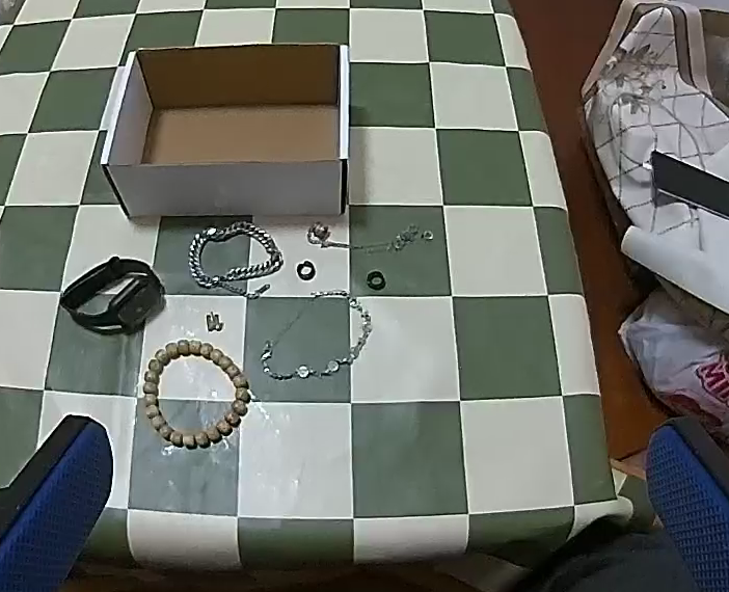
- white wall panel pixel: Not in view
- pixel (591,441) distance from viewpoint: 16.6 inches
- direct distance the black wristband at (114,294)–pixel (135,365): 2.3 inches
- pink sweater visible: False
